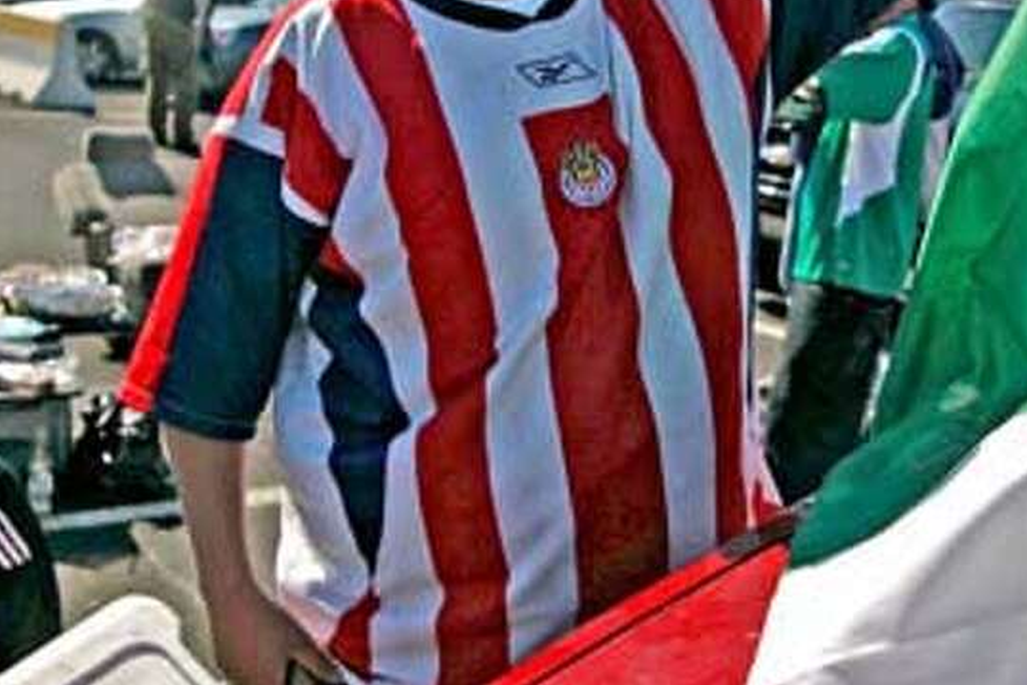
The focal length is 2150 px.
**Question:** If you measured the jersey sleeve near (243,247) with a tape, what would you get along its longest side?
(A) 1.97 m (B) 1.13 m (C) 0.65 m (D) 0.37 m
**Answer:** D

